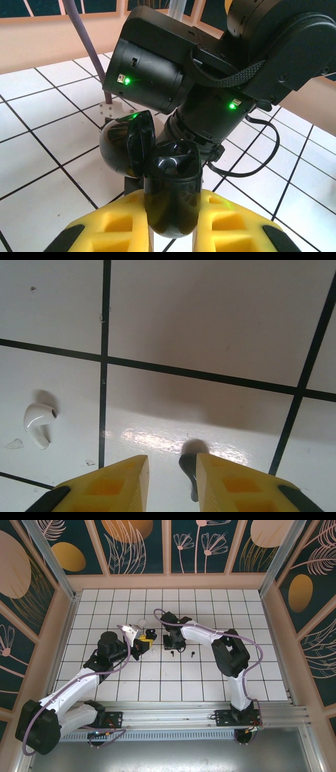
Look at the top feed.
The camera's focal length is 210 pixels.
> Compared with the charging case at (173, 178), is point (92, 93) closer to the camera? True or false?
False.
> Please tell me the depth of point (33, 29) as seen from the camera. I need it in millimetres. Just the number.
469
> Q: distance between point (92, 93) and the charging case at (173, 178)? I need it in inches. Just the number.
18.2
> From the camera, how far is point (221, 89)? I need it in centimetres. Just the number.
15.9
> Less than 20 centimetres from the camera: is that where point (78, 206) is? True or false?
False.
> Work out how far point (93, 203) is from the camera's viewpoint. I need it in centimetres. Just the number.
29.8
